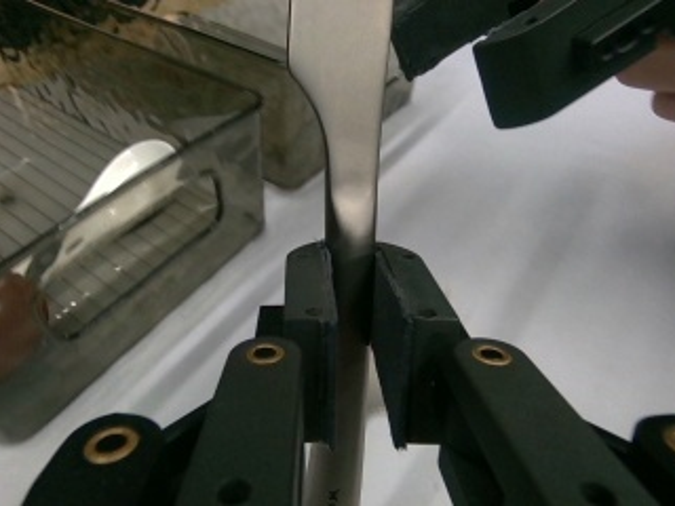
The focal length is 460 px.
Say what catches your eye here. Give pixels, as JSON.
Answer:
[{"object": "flat blade", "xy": [342, 104]}, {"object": "white spoon", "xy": [117, 180]}]

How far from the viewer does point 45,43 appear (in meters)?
0.268

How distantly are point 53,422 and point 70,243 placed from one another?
0.080 m

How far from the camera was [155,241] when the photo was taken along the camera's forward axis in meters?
0.232

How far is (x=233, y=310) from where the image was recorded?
0.690 ft

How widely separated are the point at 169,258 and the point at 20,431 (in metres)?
0.083

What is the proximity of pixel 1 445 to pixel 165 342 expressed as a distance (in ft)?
0.226

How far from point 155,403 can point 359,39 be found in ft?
0.510

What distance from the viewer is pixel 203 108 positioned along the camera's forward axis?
21.9 centimetres

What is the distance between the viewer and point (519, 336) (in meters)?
0.216

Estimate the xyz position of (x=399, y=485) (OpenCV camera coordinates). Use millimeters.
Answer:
(22, 85, 167)

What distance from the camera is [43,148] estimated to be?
27.5 centimetres

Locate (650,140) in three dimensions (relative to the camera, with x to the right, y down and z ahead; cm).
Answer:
(22.1, -8.0, 33.6)

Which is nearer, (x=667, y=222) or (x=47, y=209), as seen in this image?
(x=47, y=209)

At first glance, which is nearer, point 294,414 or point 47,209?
point 294,414

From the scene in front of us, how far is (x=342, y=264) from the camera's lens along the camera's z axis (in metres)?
0.096

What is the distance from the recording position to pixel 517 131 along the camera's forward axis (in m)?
0.329

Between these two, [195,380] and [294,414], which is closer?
[294,414]
